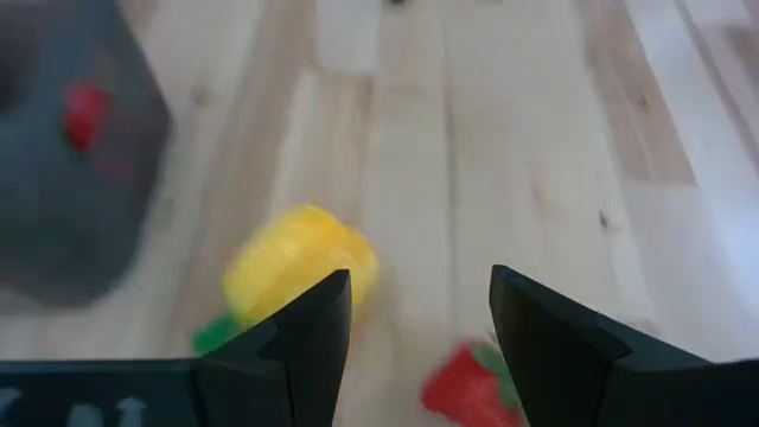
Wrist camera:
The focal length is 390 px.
Query: Sideways, where's the strawberry at (469,382) compared to the fingertips?
Result: 1.8 cm right.
Query: Hey, is the hand aimed at the lemon at (303,263) to within about 5 cm? Return a boolean.
Result: True
Query: Distance the end effector must still advance to draw even with the lemon at (303,263)?
Result: 2.0 cm.
